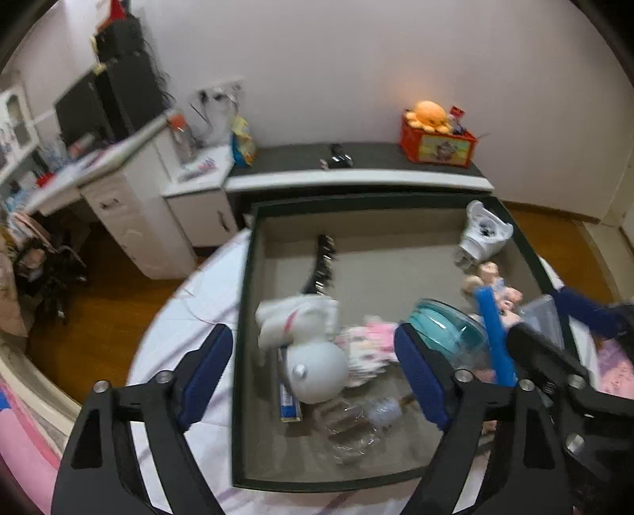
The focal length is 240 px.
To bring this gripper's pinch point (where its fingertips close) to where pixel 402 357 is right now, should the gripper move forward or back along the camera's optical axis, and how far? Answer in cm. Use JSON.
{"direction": "back", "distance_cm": 3.4}

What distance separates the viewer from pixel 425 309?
16.4 cm

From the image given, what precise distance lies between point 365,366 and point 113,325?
143.2 cm

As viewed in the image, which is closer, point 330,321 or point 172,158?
point 330,321

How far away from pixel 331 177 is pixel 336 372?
860 millimetres

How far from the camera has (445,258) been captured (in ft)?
0.78

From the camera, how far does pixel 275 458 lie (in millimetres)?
134

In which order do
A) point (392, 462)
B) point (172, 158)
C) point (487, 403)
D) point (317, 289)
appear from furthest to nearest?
point (172, 158)
point (317, 289)
point (392, 462)
point (487, 403)

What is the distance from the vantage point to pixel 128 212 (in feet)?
2.56

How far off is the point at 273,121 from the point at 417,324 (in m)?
1.15

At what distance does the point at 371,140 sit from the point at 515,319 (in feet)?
3.79

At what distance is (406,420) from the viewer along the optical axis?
5.70 inches

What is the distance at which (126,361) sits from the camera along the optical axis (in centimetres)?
86.2

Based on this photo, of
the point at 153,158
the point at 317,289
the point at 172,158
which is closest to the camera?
the point at 317,289

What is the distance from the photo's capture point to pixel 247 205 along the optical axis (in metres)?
0.99

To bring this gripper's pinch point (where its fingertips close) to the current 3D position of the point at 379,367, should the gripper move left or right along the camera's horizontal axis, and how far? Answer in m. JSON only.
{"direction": "right", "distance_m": 0.046}

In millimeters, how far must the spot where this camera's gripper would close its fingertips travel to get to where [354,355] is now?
47

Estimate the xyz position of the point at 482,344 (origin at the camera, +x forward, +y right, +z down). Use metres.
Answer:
(0.132, 0.118, 0.058)

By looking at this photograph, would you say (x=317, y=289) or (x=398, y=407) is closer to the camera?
(x=398, y=407)

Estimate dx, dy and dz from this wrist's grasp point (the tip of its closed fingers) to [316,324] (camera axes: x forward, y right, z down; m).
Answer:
(0.011, 0.003, 0.003)

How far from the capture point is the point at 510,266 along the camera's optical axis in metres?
0.20

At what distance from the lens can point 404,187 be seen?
88.6cm

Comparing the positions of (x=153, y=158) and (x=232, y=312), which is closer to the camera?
(x=232, y=312)

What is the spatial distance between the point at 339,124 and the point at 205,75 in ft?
2.29

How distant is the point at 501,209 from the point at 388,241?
144 millimetres

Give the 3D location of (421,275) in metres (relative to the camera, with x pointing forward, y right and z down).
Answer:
(0.226, 0.109, 0.014)

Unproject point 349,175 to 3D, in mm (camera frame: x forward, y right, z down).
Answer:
(898, 147, -331)
